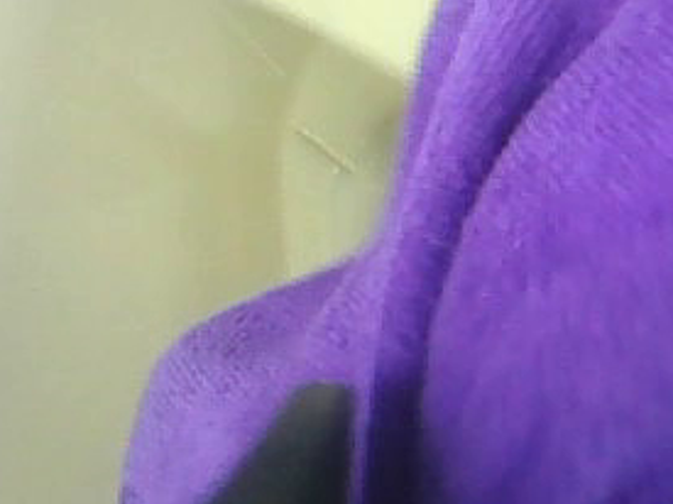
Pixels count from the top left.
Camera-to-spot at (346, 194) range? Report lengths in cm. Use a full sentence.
The spot at (346, 194) appears at a camera distance of 43.7 cm.
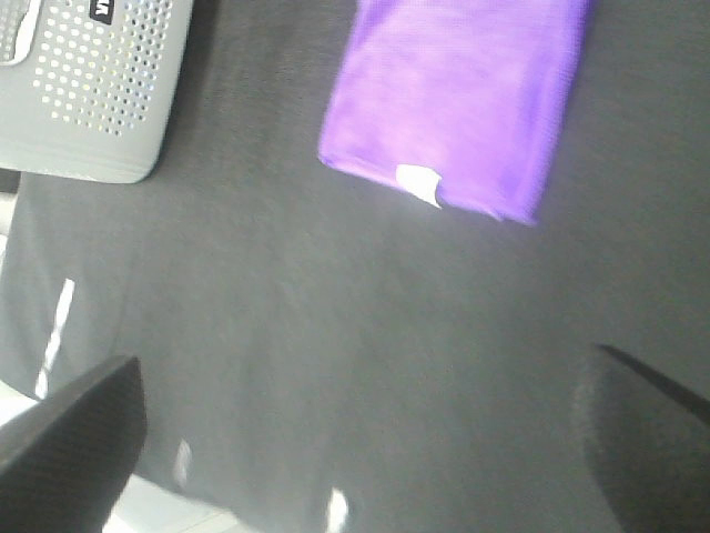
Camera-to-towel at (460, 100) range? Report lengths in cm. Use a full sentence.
The towel at (460, 100) appears at a camera distance of 40.6 cm.
